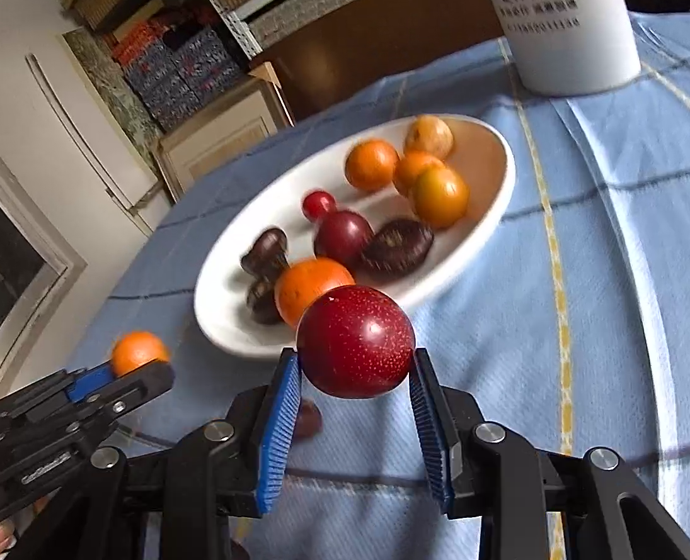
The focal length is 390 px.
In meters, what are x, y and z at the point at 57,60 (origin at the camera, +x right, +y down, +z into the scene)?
(-1.146, -0.839, 1.022)

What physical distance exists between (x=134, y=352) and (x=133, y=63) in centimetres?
161.6

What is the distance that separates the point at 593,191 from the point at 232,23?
128.1cm

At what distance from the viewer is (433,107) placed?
0.412 m

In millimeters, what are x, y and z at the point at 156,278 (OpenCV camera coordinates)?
(-252, 0, 476)

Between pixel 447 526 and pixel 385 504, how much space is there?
3.0 centimetres

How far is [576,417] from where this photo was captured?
0.130 m

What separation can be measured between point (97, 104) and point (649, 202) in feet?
5.591

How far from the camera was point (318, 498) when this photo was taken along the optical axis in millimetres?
165

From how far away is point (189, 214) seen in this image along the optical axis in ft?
1.947

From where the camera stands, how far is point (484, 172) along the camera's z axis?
0.800 feet

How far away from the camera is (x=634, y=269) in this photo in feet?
0.509

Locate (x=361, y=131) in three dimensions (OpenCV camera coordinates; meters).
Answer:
(0.020, -0.190, 0.470)

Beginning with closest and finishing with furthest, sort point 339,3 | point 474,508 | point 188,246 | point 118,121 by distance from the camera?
point 474,508, point 188,246, point 339,3, point 118,121

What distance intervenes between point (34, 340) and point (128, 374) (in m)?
1.226

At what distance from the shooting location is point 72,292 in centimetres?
112.7

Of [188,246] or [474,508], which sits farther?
[188,246]

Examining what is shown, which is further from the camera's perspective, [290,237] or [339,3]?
[339,3]

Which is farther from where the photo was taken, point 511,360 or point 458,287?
point 458,287

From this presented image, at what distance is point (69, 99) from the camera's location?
1100 mm

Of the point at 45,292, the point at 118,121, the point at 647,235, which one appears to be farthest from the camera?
the point at 118,121

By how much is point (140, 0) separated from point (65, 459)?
173.9 cm

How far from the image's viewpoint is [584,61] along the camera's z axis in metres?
0.256
